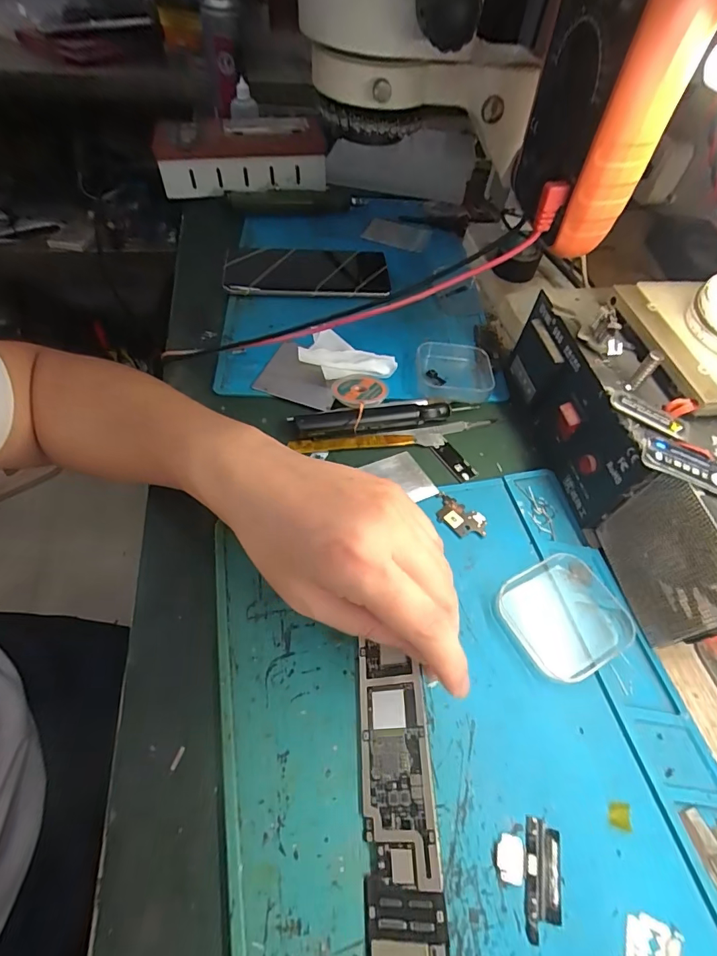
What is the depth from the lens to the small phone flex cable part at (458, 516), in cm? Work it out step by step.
Opposite edges: (439, 508), (485, 534)
True span parallel to the image plane ≈ 3.6 cm
Span in the image = √((485 - 439)² + (534 - 508)²) = 53 px
Focal length ≈ 450 px
Distance from the camera = focal length × true span / span in the image = 450 × 3.6 / 53 = 30.6 cm
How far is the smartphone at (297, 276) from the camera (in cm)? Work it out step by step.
Opposite edges: (223, 271), (389, 275)
True span parallel to the image plane ≈ 16.6 cm
Span in the image = √((389 - 223)² + (275 - 271)²) = 166 px
Distance from the camera = focal length × true span / span in the image = 450 × 16.6 / 166 = 45.0 cm
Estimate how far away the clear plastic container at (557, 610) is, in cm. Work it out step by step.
Opposite edges: (527, 569), (601, 668)
True span parallel to the image plane ≈ 7.4 cm
Span in the image = √((601 - 527)² + (668 - 569)²) = 124 px
Distance from the camera = focal length × true span / span in the image = 450 × 7.4 / 124 = 26.9 cm
